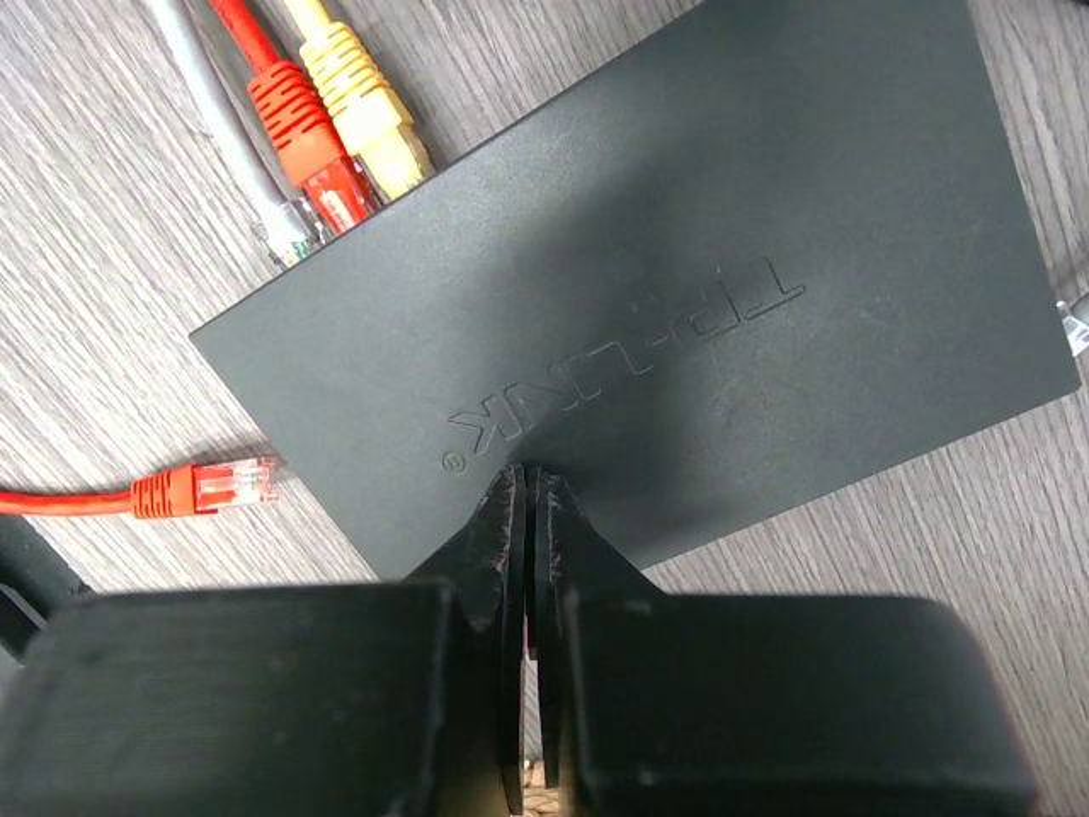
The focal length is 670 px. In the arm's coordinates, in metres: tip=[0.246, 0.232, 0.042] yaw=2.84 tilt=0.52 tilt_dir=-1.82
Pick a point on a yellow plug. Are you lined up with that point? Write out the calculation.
Yellow plug: pixel (371, 119)
Spot straight below the gripper: (535, 479)
Error right in the picture ≈ -0.033 m
Error up in the picture ≈ 0.077 m
Picture right, in the arm's axes = (cos(yaw), sin(yaw)) = (cos(2.84), sin(2.84)) = (-0.955, 0.297)
Picture up, in the arm's axes = (-sin(yaw), cos(yaw)) = (-0.297, -0.955)
Move = error right × picture right + error up × picture up = -0.033 × (-0.955, 0.297) + 0.077 × (-0.297, -0.955) = (0.009, -0.083) m
Target = tip + move = (0.246, 0.232) + (0.009, -0.083) = (0.255, 0.149) m
Length of the move = √(0.009² + (-0.083)²) = 0.083 m
Lined up (within 0.02 m)? 0.083 ≥ 0.02, so no
